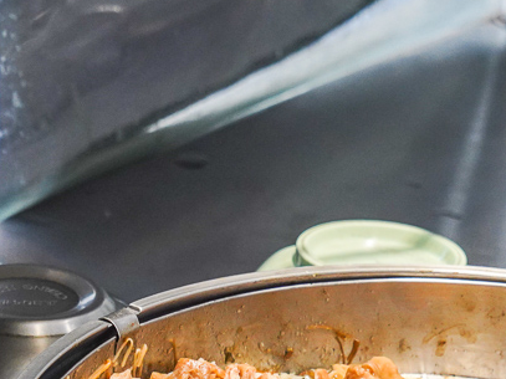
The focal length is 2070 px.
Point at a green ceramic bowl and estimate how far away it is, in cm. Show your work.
Location: (373, 245)
Edge pixels: (294, 242), (464, 252)
Size in pixels = √((464 − 294)² + (252 − 242)²) = 170 px
Real size ≈ 10.4 cm
Distance = focal length × real size ÷ size in pixels = 2070 × 10.4 ÷ 170 = 126.6 cm
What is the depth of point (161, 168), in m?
1.491
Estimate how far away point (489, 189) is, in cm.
151.4
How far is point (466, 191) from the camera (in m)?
1.508
